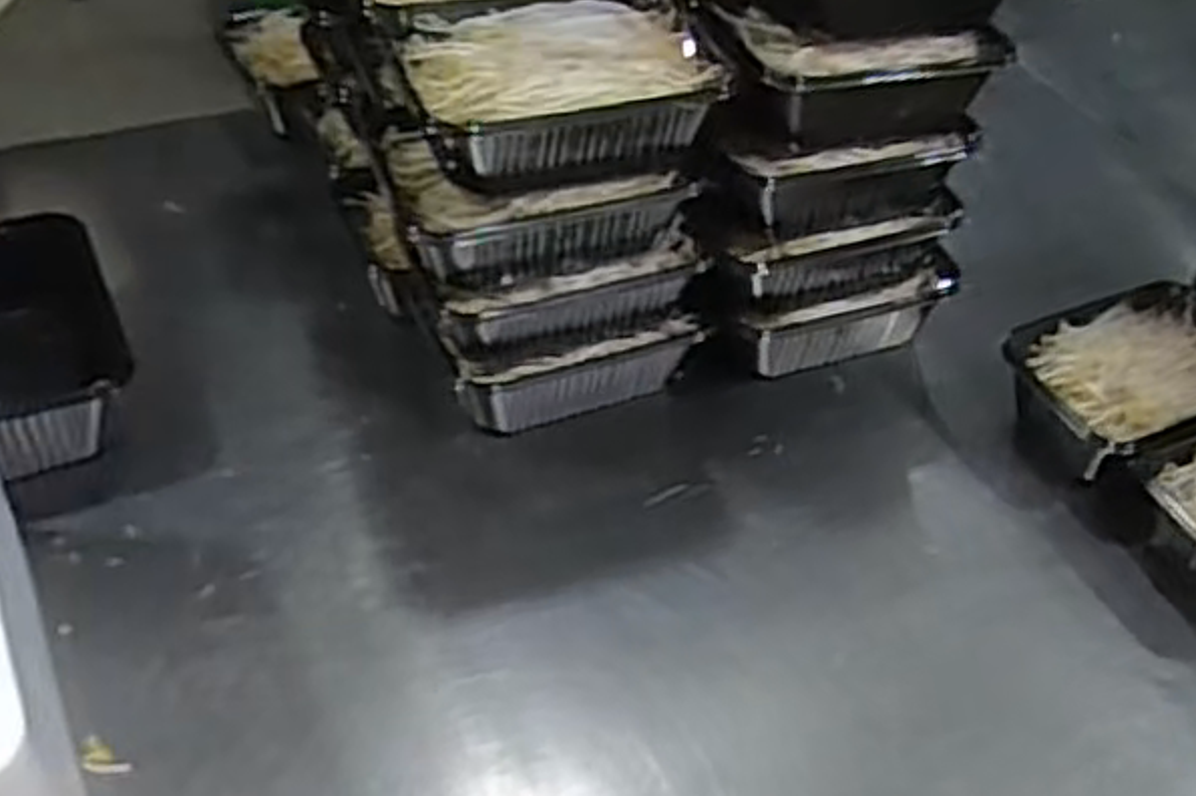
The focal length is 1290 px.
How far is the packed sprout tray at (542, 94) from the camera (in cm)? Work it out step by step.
Edge pixels: (415, 113), (724, 66)
Real span ≈ 17.9 cm
Span in pixels = √((724 - 415)² + (113 - 66)²) = 313 px
Depth = focal length × real span / span in pixels = 1290 × 17.9 / 313 = 73.8 cm
